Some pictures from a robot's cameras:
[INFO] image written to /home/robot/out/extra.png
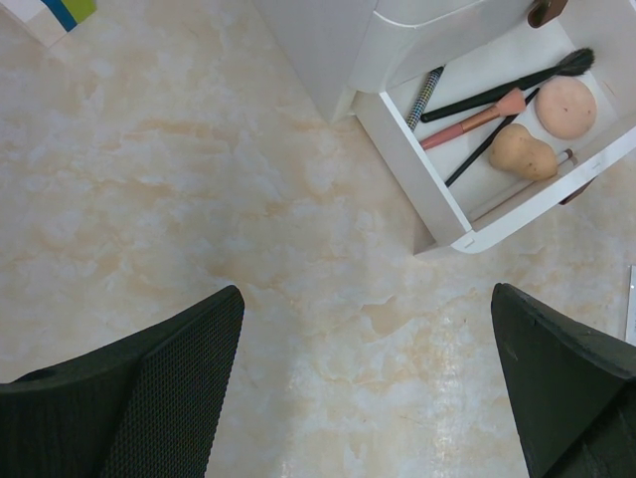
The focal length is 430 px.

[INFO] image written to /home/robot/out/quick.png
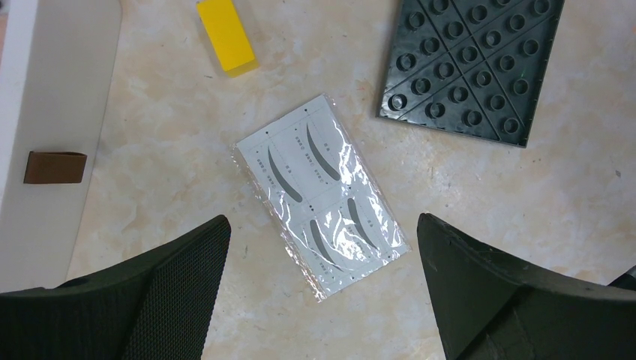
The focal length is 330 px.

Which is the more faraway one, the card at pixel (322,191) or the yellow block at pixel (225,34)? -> the card
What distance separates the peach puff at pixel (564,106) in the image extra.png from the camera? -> 384 millimeters
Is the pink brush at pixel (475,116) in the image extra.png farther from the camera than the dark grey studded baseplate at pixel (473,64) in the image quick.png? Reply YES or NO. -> YES
